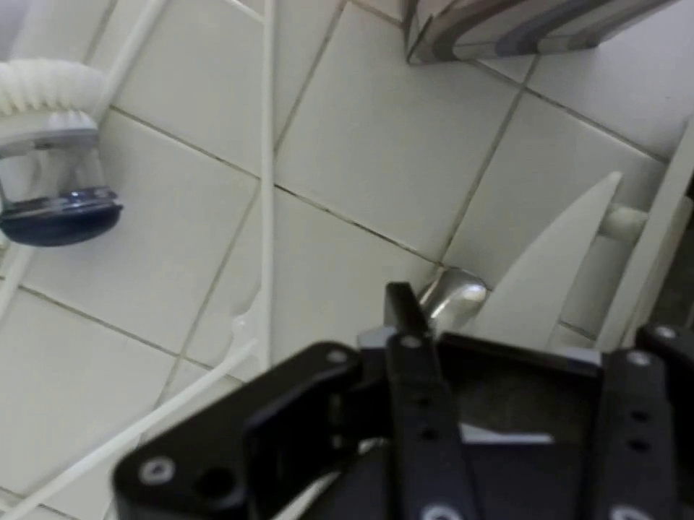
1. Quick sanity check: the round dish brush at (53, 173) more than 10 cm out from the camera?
Yep.
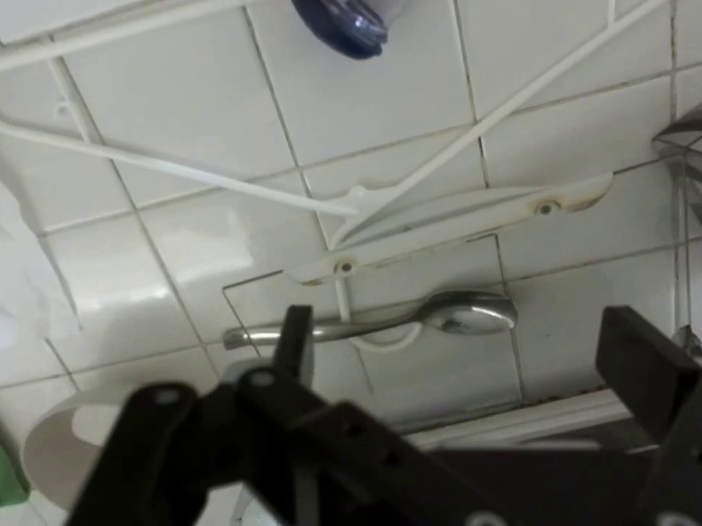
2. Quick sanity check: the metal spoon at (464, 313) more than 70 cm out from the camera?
Nope.
